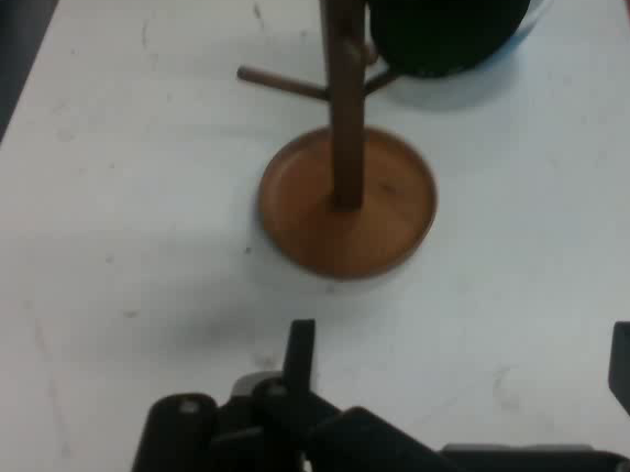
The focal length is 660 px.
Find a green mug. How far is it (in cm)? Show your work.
Position in the image: (446, 9)
Endpoints: (371, 13), (527, 13)
Apparent size = 527 - 371 = 156 px
True size ≈ 8.7 cm
Distance = focal length · true size / apparent size = 660 · 8.7 / 156 = 36.8 cm
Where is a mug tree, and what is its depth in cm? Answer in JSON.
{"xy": [346, 185], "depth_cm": 52.6}
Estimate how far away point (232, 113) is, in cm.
62.3
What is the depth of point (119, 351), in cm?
49.9
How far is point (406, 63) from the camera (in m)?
0.381
